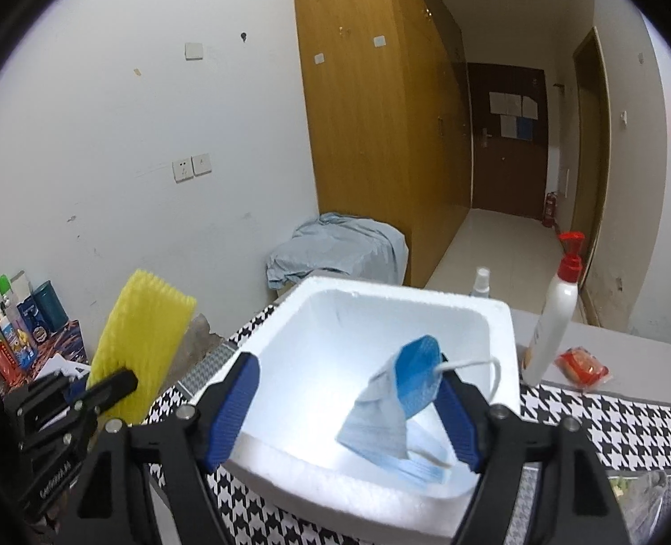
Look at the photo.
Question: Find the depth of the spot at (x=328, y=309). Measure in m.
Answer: about 0.239m

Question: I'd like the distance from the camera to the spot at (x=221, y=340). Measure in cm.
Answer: about 120.9cm

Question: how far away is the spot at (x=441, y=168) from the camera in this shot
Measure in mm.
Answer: about 1768mm

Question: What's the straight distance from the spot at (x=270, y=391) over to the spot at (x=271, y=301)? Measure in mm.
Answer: about 1321mm

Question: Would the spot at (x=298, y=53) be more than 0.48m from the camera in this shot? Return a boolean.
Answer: true

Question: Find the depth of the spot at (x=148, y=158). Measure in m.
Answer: about 0.763m

